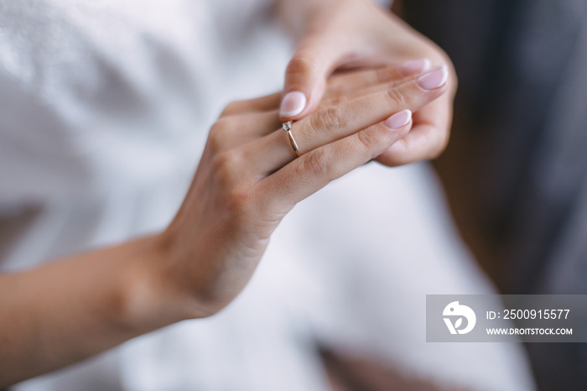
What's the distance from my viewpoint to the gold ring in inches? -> 12
